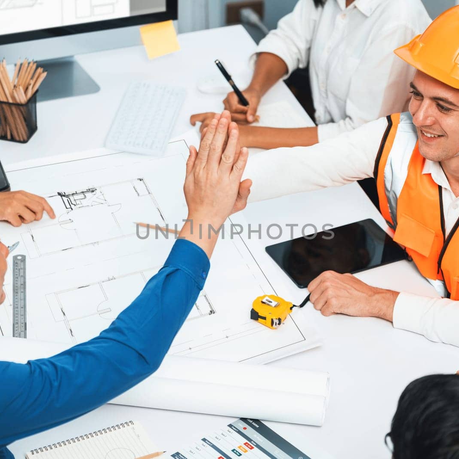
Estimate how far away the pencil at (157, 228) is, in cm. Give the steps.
Edges: (135, 223), (178, 233)
Physical size across the view: about 9.1 cm
Apparent size = sqrt((178 - 135)^2 + (233 - 223)^2) = 44 px
Focal length: about 680 px
Depth = focal length * physical size / apparent size = 680 * 9.1 / 44 = 140.6 cm
